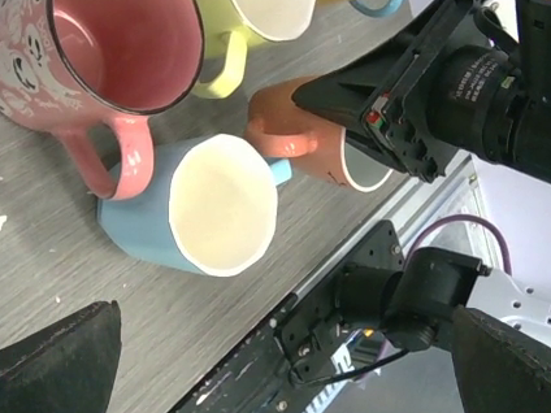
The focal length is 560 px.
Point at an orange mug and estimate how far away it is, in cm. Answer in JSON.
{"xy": [295, 135], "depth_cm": 37.2}
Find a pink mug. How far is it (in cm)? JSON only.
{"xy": [89, 40], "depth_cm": 36.2}
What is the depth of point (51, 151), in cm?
36.7
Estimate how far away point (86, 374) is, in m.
0.12
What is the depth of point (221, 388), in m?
0.48
